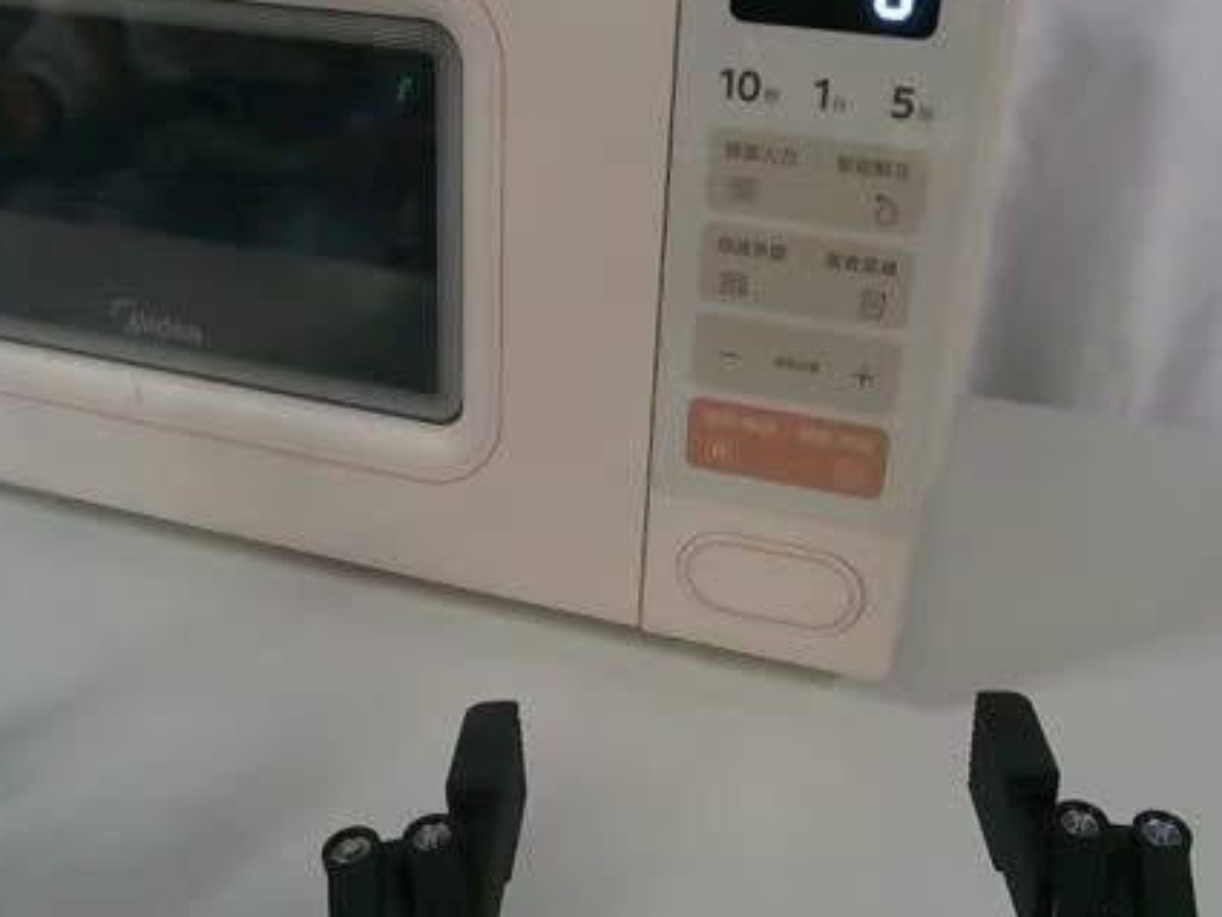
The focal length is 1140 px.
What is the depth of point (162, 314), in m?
0.378
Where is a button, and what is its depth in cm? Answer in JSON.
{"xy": [774, 579], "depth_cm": 34.7}
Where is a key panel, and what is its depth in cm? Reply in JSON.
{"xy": [803, 352], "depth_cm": 31.4}
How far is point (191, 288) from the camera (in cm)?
37.0
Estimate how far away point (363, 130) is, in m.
0.330
